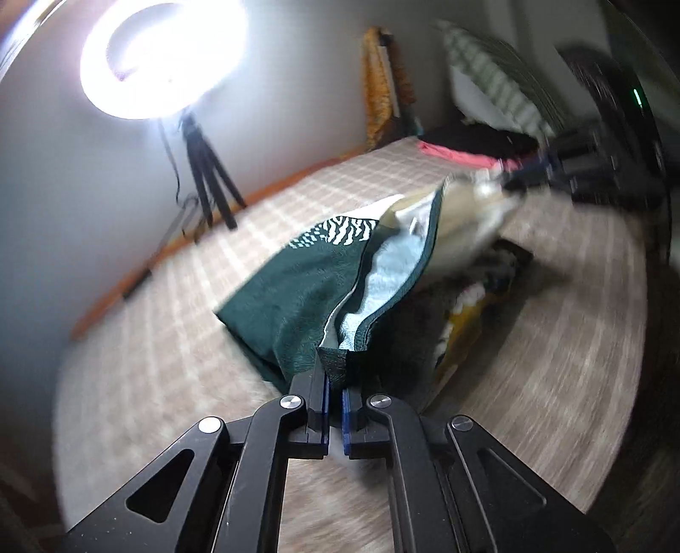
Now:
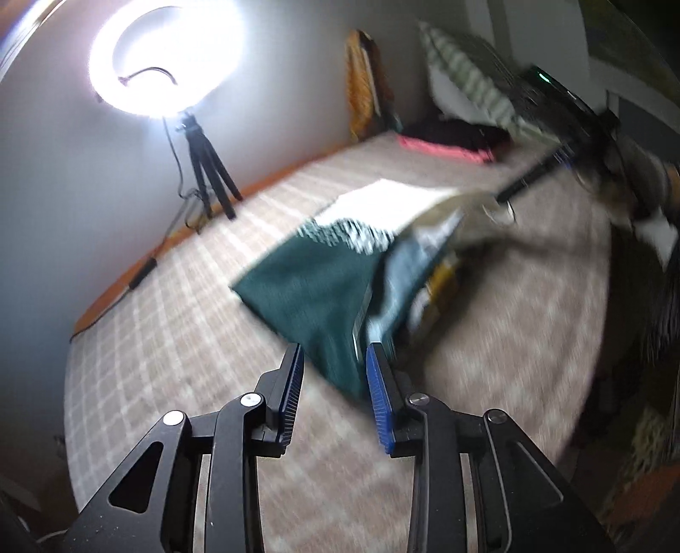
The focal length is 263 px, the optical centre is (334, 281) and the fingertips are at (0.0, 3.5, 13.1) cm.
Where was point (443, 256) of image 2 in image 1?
[466, 286]
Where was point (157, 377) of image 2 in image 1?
[137, 407]
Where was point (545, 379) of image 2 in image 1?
[570, 453]
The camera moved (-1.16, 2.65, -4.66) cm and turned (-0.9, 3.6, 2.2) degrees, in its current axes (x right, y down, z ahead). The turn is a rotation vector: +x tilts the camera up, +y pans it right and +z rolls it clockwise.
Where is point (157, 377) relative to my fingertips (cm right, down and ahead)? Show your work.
Same point in image 1: (137, 407)
Lens distortion: too large to triangulate
Estimated depth ≈ 21.6 cm
Right of the camera ≈ -18.7 cm
Down from the camera ≈ 10.1 cm
Offset = (right, down, depth) - fingertips = (-18.7, 10.1, 21.6) - (0.0, 3.5, 13.1) = (-18.7, 6.6, 8.5) cm
Would closing now pinch that exact spot? no
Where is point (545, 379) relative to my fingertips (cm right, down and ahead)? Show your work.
Same point in image 1: (570, 453)
Lens distortion: too large to triangulate
Estimated depth ≈ 14.1 cm
Right of the camera ≈ 16.1 cm
Down from the camera ≈ 7.5 cm
Offset = (right, down, depth) - fingertips = (16.1, 7.5, 14.1) - (0.0, 3.5, 13.1) = (16.1, 4.0, 1.0) cm
Would closing now pinch that exact spot? no
